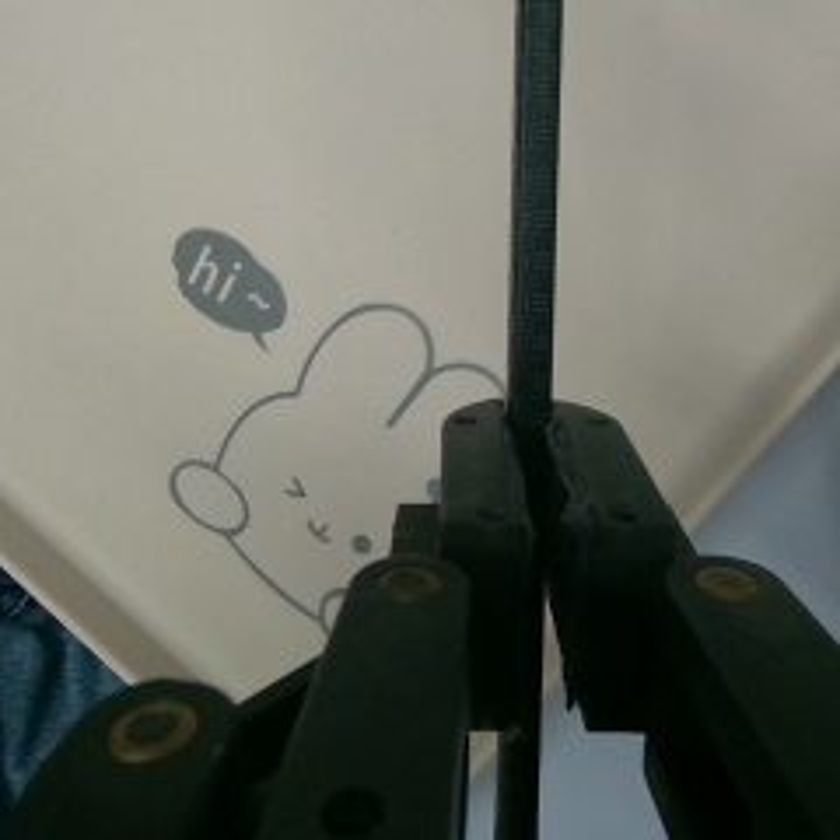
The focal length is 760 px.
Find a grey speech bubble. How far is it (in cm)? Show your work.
Pixel: (229, 285)
Edges: (207, 316), (250, 252)
Apparent size = √((250 - 207)² + (316 - 252)²) = 77 px
Actual size ≈ 1.8 cm
Distance from the camera = focal length · actual size / apparent size = 760 · 1.8 / 77 = 17.8 cm
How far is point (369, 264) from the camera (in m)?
0.171
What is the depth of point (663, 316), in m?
0.159
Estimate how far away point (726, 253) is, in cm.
15.6
